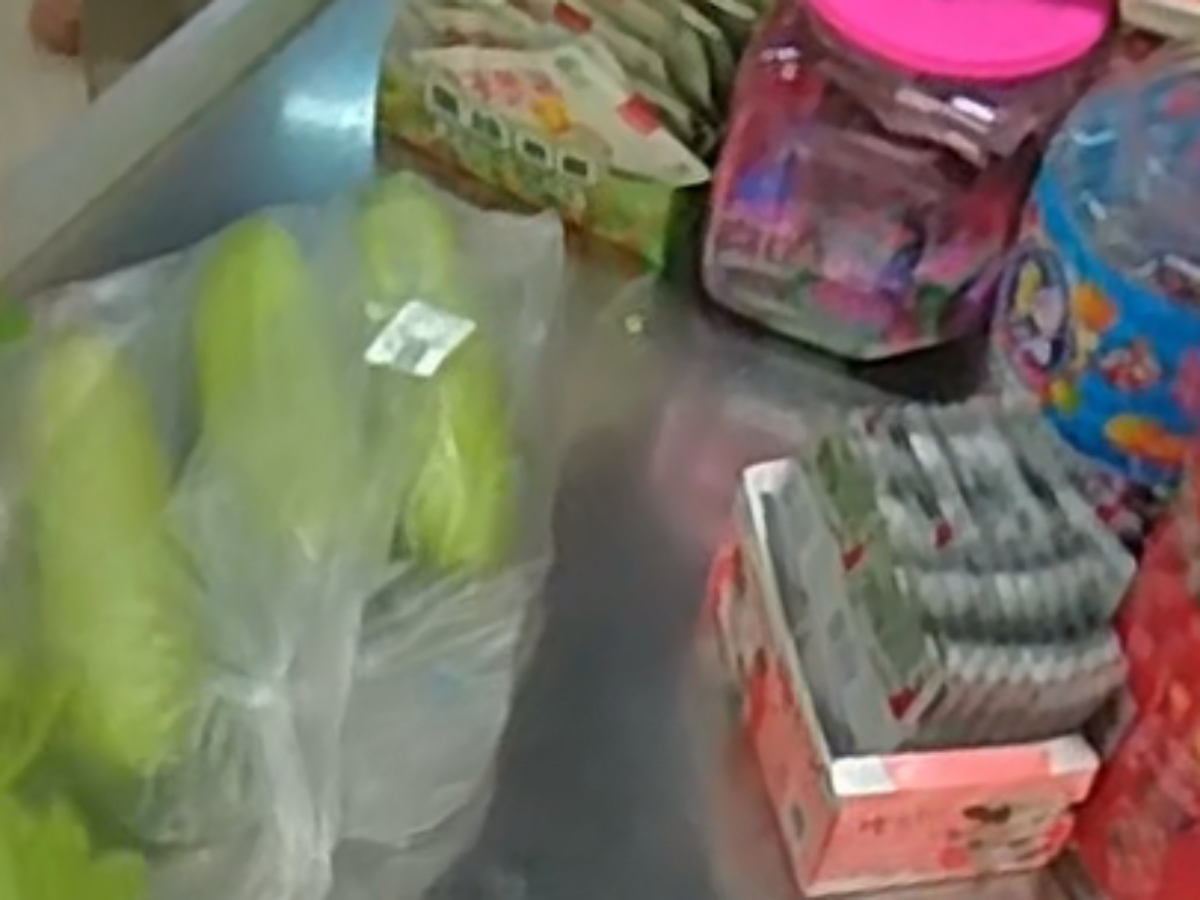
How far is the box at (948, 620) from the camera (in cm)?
69.4
